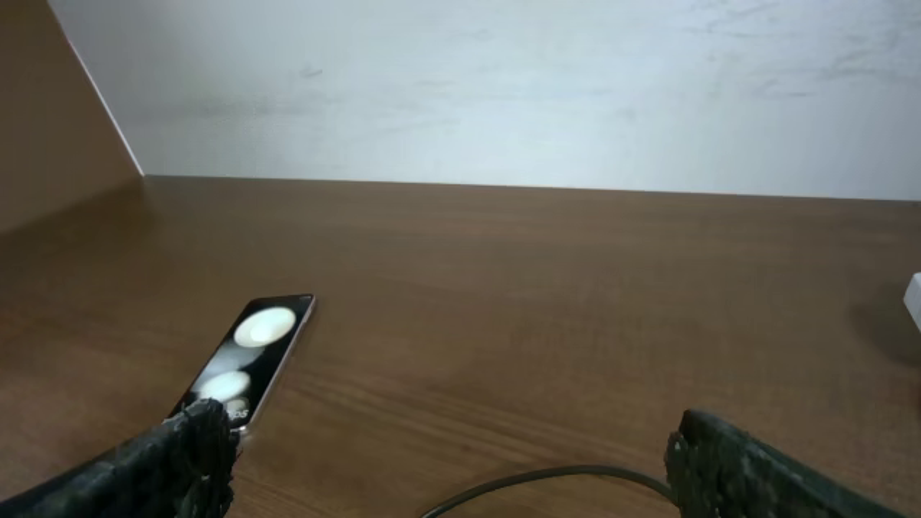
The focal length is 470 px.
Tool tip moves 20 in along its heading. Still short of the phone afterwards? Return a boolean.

false

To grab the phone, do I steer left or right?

Looks like left.

